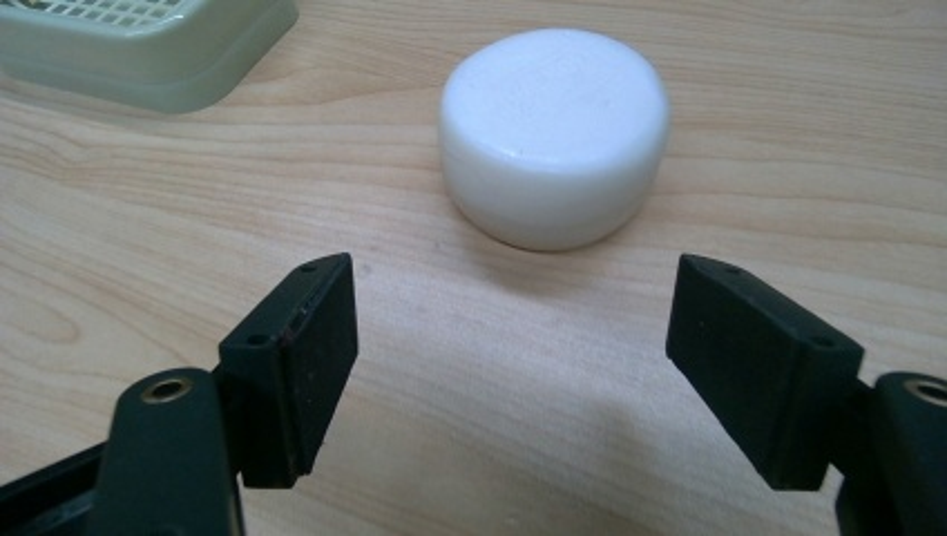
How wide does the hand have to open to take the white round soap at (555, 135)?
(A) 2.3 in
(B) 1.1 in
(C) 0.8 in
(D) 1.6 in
A

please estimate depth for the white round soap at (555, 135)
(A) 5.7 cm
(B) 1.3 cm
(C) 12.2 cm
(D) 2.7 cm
C

